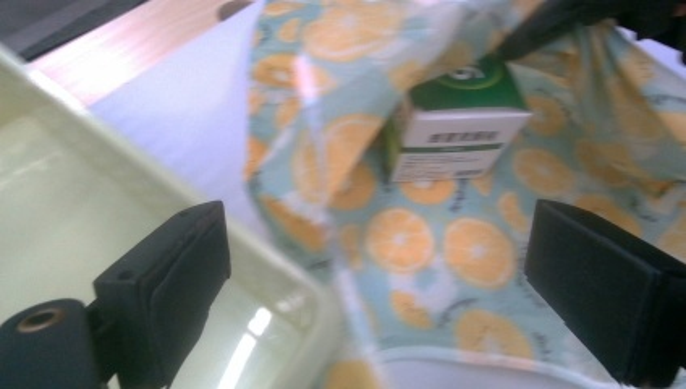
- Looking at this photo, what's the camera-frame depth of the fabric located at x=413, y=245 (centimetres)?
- 24.2 cm.
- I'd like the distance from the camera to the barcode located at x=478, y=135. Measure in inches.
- 8.8 in.
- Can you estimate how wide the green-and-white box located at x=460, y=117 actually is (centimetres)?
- 8.9 cm.
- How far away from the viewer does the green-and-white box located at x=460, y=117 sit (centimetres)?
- 20.7 cm.
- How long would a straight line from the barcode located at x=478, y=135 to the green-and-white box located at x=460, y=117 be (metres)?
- 0.025 m.
